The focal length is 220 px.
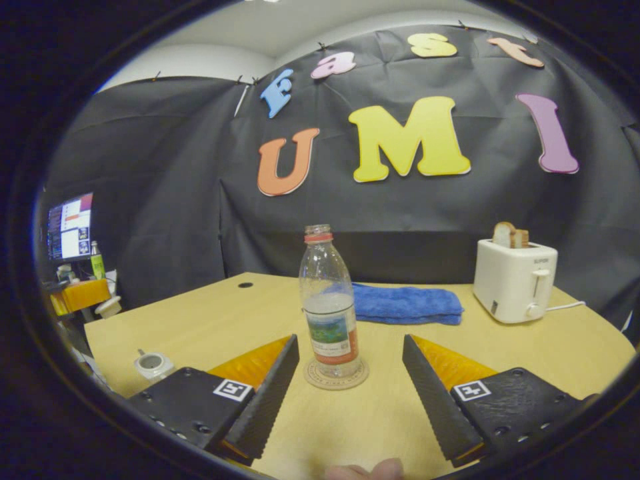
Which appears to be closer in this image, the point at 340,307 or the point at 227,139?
the point at 340,307

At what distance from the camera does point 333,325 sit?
0.662ft

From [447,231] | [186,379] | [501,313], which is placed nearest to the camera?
[186,379]

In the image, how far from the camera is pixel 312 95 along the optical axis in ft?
2.469

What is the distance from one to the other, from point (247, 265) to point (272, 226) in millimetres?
226

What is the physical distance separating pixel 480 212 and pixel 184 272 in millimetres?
1190

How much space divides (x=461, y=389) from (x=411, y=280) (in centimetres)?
63.2

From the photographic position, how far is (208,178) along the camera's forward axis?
2.942ft

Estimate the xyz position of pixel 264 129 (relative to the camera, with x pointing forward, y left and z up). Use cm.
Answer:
(82.8, 25.5, 54.6)

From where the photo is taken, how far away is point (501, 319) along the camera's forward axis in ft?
0.904

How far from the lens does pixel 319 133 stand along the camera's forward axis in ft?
2.456

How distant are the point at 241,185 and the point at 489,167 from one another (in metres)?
0.870

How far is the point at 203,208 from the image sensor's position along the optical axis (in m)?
0.891

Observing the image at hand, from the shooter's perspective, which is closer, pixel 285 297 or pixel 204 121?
pixel 285 297

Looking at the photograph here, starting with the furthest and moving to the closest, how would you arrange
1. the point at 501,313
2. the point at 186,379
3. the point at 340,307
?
the point at 501,313
the point at 340,307
the point at 186,379

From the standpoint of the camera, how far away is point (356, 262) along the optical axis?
0.715m

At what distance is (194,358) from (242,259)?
0.606 metres

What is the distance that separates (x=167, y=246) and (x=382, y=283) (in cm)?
101.0

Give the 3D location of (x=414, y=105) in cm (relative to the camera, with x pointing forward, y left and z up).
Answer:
(53.8, -27.8, 50.8)

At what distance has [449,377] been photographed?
71 mm

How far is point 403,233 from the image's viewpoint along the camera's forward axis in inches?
24.43

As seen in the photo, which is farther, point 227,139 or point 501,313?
point 227,139

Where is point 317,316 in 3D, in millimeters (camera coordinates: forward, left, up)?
(202, 4, -83)
